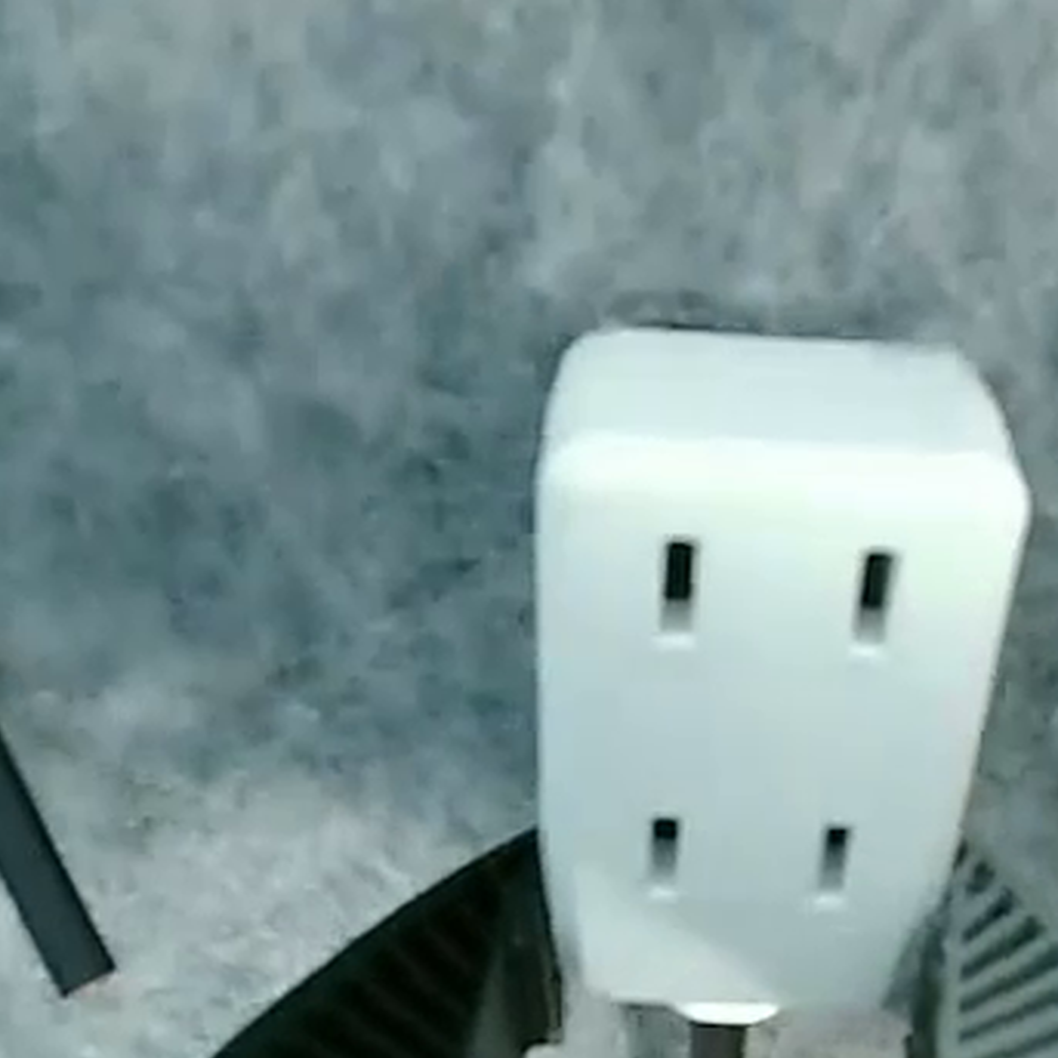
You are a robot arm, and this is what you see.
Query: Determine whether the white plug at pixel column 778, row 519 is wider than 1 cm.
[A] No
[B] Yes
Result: B
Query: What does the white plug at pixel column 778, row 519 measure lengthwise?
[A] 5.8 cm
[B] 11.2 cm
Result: A
